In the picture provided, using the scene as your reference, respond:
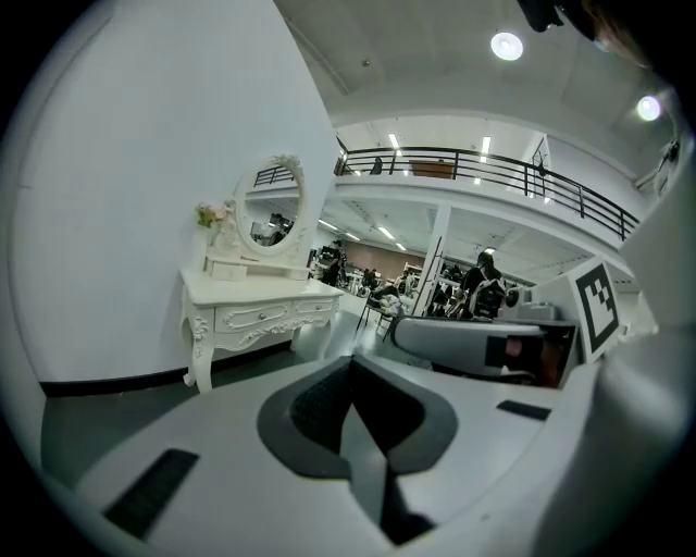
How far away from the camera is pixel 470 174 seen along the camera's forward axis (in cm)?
241.8

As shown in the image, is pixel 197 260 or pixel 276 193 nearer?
pixel 197 260

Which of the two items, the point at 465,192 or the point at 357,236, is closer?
the point at 465,192

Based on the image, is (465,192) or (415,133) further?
(415,133)

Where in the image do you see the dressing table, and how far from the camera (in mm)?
(256, 309), 655 mm

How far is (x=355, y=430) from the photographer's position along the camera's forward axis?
918 mm

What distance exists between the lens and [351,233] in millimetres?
5225

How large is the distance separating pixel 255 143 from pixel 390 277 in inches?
196.12

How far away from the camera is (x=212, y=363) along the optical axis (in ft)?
3.01

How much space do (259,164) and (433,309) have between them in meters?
3.07

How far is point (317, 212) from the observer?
137.1 cm

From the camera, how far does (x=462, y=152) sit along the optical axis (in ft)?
7.77

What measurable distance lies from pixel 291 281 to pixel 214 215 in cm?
63.5

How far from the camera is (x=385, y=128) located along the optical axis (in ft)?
9.90

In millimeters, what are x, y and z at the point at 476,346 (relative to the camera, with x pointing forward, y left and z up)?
(80, -77, -41)

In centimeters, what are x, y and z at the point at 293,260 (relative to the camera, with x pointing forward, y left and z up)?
(128.4, 45.3, 14.3)

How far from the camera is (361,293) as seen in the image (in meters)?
5.17

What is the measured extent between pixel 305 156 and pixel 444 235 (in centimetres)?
243.1
